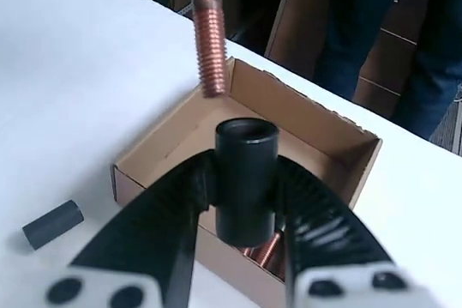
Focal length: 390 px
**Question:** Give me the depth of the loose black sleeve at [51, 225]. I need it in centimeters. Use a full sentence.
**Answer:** The camera is separated from the loose black sleeve at [51, 225] by 26.1 centimeters.

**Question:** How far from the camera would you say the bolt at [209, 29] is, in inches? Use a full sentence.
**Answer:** From the viewpoint of this photo, the bolt at [209, 29] is 4.6 inches away.

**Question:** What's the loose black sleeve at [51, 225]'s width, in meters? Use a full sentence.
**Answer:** A grasp on the loose black sleeve at [51, 225] requires a jaw opening of about 0.018 meters.

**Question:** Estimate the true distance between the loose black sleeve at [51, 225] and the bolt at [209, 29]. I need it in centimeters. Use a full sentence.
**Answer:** The loose black sleeve at [51, 225] and the bolt at [209, 29] sit about 21.5 centimeters from each other.

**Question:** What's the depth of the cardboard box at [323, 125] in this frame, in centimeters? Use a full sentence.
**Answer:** Looking through the camera, the cardboard box at [323, 125] is about 35.2 centimeters away.

